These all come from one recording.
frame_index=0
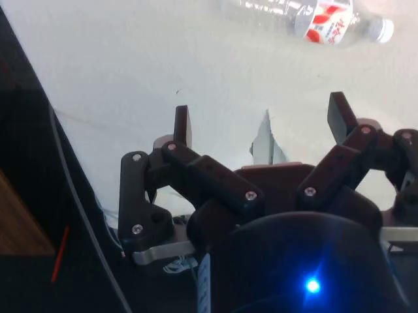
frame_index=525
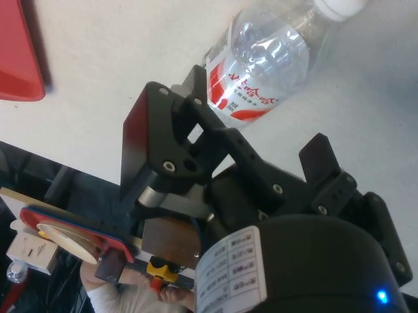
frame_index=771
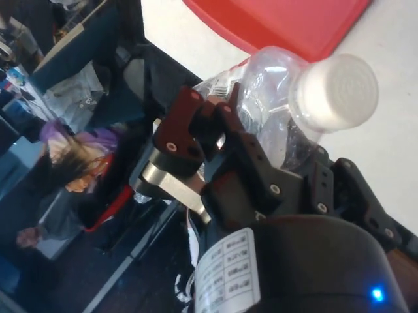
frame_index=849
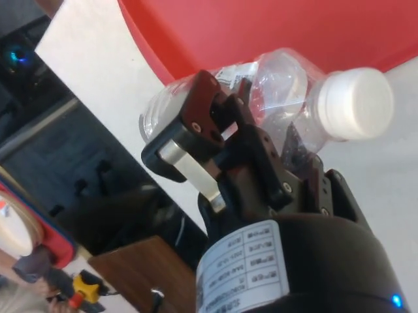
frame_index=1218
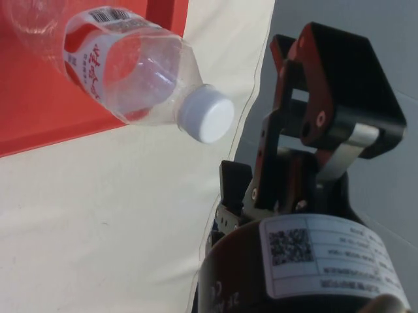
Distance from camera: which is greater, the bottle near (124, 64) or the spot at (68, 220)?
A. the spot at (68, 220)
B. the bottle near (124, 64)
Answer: A. the spot at (68, 220)
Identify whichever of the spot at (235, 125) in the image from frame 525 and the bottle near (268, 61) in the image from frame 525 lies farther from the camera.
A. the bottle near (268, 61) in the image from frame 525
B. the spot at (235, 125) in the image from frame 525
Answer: B. the spot at (235, 125) in the image from frame 525
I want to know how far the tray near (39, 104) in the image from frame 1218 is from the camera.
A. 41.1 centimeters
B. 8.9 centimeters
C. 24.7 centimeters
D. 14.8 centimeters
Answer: A. 41.1 centimeters
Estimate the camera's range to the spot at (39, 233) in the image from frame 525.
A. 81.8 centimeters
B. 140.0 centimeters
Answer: B. 140.0 centimeters
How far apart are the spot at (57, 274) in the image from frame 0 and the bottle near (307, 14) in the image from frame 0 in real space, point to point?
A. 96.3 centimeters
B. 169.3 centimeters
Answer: A. 96.3 centimeters
